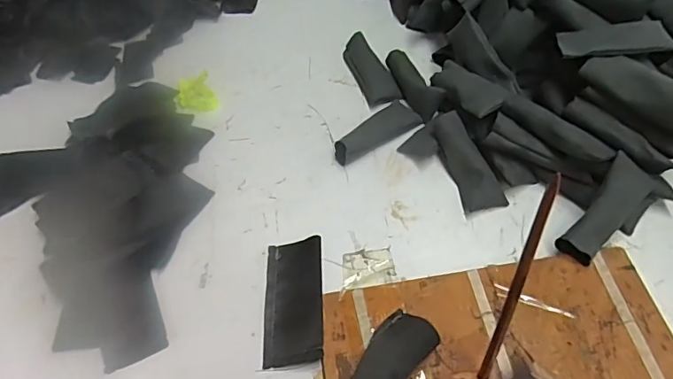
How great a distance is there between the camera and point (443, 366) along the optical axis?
1.263 feet

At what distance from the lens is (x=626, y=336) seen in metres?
0.39

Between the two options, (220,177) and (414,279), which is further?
(220,177)

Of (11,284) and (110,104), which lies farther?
(110,104)

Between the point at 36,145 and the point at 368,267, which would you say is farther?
the point at 36,145

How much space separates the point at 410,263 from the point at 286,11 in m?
0.44

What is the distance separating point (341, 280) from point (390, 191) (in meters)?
0.11

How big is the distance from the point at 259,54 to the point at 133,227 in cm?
29.4

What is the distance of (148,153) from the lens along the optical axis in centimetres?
54.2

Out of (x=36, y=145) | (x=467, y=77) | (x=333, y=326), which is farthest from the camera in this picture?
(x=36, y=145)

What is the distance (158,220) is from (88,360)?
0.14 m

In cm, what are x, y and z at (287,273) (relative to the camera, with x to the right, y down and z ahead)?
(-4.5, 7.7, 45.3)

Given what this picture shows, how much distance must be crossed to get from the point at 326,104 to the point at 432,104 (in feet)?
0.41

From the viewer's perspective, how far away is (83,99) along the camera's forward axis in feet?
2.05

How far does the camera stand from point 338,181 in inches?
20.34

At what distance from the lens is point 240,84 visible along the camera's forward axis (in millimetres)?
625

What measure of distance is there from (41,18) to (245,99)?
0.34m

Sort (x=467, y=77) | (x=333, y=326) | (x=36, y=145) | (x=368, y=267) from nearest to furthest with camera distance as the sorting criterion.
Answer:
1. (x=333, y=326)
2. (x=368, y=267)
3. (x=467, y=77)
4. (x=36, y=145)

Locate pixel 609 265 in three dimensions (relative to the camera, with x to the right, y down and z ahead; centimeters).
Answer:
(23.4, 6.5, 42.4)

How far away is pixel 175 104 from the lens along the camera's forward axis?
594 mm

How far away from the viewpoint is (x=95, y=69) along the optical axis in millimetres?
665

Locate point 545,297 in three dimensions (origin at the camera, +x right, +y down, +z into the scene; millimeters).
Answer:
(175, 91, 414)

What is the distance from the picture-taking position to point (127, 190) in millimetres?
510
